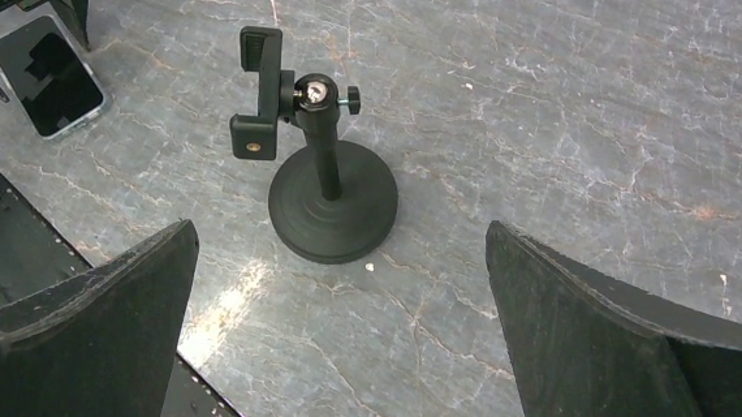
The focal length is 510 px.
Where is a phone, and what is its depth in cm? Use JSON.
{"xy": [50, 78], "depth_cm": 51.0}
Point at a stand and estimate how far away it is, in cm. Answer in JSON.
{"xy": [323, 189], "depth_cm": 41.7}
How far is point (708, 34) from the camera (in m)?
0.51
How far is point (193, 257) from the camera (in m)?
0.15
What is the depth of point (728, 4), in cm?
52.9
